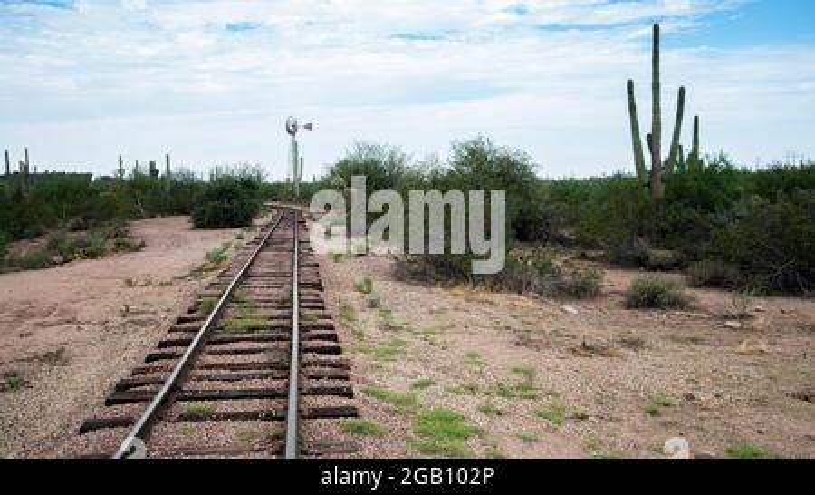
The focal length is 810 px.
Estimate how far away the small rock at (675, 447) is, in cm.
675.0
